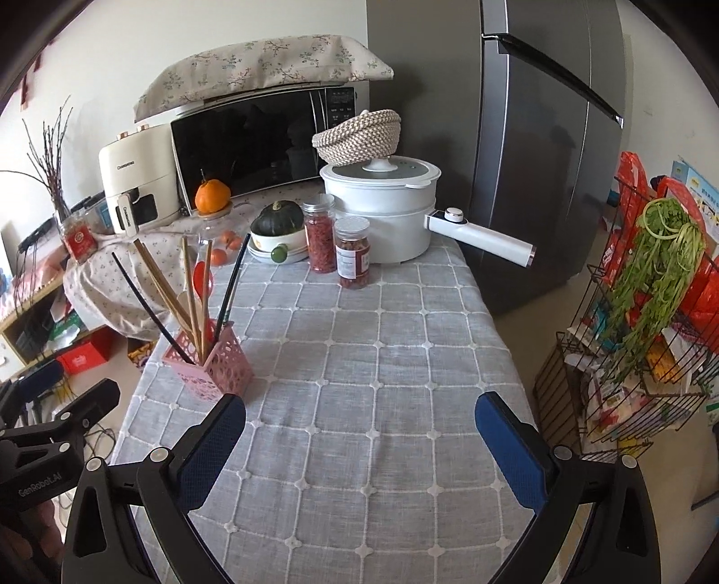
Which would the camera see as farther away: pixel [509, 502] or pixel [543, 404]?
pixel [543, 404]
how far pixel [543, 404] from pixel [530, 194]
about 515 millimetres
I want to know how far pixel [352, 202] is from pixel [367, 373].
about 284 millimetres
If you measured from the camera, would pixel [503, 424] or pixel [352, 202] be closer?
pixel [503, 424]
